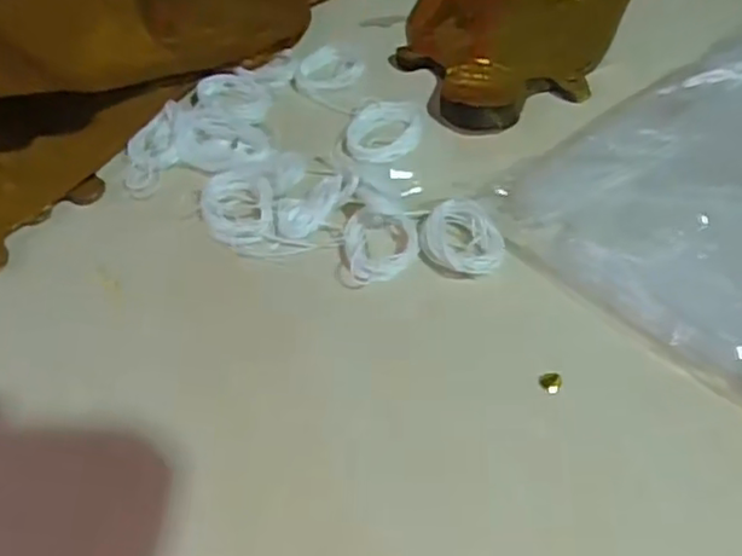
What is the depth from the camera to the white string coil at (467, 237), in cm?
33.4
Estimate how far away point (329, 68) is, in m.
0.411
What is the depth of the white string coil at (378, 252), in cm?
33.3
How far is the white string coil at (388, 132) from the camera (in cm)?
38.2
